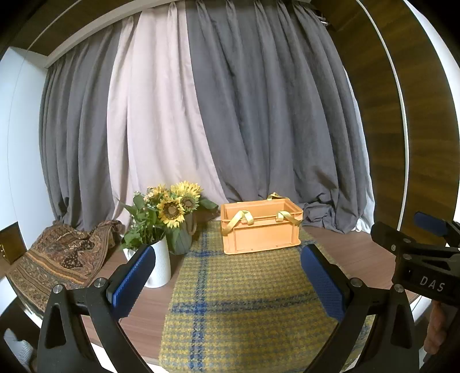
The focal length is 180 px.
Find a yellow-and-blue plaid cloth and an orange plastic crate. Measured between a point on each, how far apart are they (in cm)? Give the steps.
Yellow-and-blue plaid cloth: at (239, 298), depth ≈ 40.1 cm
Orange plastic crate: at (260, 228), depth ≈ 59.4 cm
Gap across the image ≈ 17.5 cm
Depth gap = 59.4 − 40.1 = 19.3 cm
Distance = √(gap across the image² + depth gap²) = √(17.5² + 19.3²) = 26.1 cm
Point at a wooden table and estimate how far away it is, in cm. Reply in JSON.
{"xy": [144, 316], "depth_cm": 33.7}
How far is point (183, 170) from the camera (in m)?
0.730
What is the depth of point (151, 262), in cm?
10.0
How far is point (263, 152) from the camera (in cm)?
72.5
